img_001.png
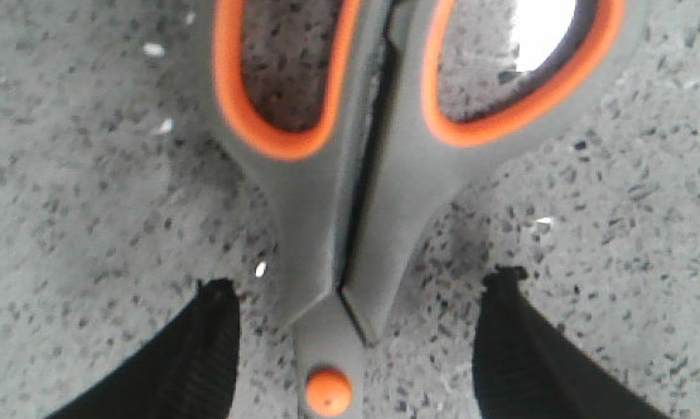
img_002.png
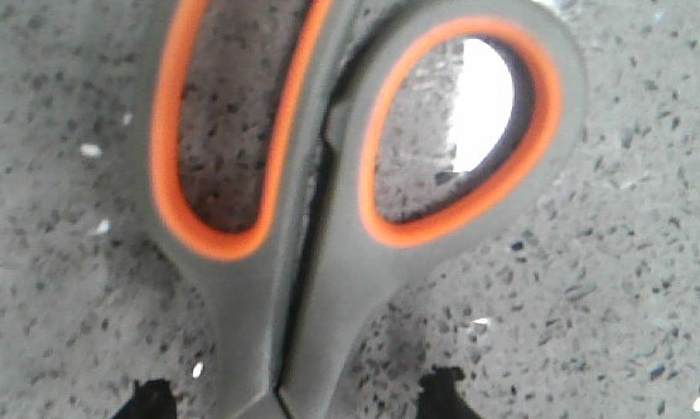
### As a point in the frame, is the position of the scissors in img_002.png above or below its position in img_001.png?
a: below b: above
a

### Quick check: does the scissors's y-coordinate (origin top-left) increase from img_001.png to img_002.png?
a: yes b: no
a

